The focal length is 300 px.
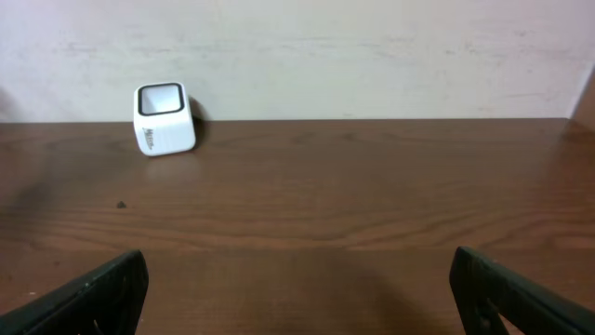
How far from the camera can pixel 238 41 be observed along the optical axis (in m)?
0.543

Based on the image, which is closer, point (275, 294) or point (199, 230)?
point (275, 294)

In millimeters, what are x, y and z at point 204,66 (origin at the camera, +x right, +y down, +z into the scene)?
(-169, -187, 566)

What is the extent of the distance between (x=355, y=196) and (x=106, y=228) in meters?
0.304

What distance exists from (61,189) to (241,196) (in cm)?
25.8

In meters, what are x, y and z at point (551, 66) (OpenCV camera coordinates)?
(0.482, -0.187, 0.560)

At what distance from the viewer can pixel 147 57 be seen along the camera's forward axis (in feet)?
1.831

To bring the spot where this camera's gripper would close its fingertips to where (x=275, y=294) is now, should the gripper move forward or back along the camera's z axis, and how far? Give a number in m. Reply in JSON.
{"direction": "forward", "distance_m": 0.177}

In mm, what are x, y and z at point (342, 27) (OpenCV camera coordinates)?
(84, -245, 530)

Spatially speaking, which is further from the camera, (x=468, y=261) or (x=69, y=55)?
(x=69, y=55)

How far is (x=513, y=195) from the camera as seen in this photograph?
1.282 ft

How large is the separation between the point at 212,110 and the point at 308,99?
19.5cm

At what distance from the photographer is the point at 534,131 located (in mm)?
554

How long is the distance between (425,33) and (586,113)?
359mm

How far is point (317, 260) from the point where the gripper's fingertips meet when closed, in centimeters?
22.1

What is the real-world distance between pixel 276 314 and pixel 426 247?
6.69 inches

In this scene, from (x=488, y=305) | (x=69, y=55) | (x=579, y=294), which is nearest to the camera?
(x=488, y=305)

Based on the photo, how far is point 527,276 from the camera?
11.17 inches

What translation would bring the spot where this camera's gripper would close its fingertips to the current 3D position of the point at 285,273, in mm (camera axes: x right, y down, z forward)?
(-8, 69, 197)

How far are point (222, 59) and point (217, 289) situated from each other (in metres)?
0.425

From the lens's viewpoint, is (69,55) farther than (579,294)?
Yes

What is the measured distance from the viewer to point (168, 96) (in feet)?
1.693

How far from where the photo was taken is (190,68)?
1.865ft

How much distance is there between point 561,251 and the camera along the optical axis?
1.017ft

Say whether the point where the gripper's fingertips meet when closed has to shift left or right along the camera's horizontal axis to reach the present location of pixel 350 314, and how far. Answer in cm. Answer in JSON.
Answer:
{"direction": "right", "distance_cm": 4.7}

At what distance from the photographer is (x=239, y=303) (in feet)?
0.870

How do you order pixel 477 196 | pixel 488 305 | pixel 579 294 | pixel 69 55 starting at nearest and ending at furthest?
pixel 488 305 < pixel 579 294 < pixel 477 196 < pixel 69 55
